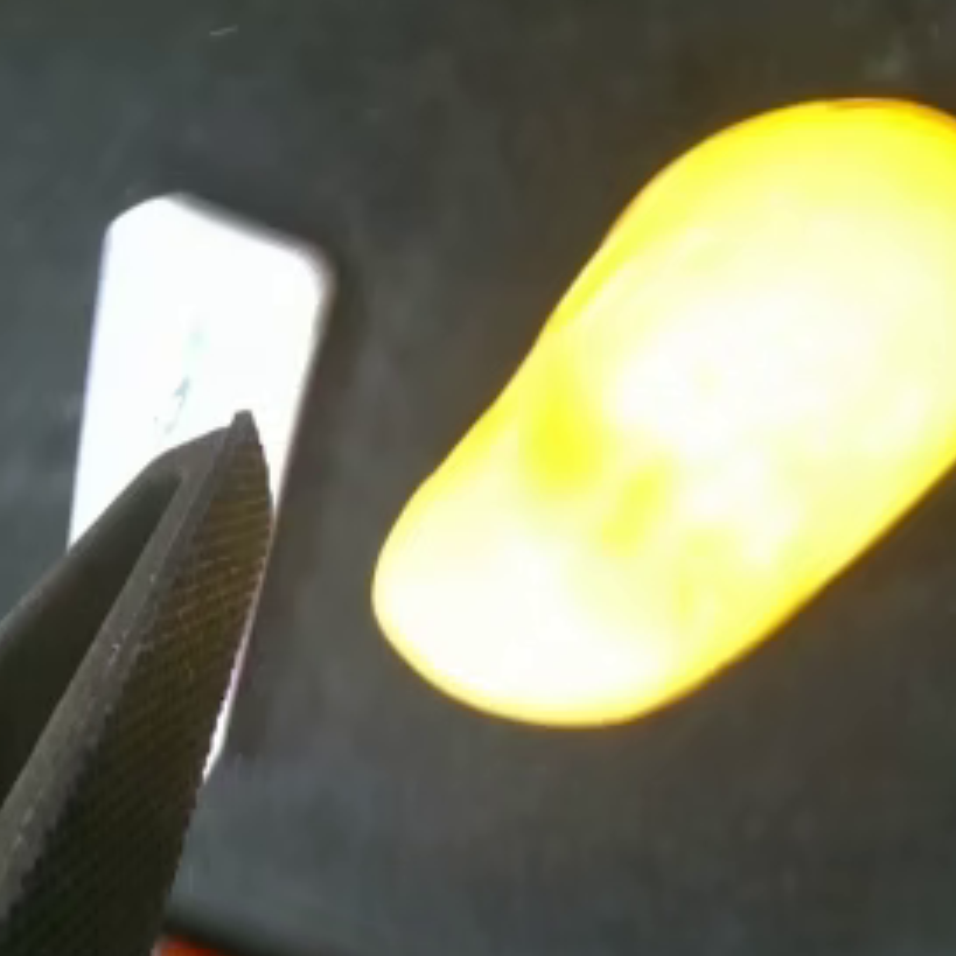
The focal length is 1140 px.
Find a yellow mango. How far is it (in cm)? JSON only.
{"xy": [709, 407], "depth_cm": 14.8}
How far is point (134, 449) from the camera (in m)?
0.214
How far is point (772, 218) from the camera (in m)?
0.142
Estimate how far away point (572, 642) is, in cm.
17.3
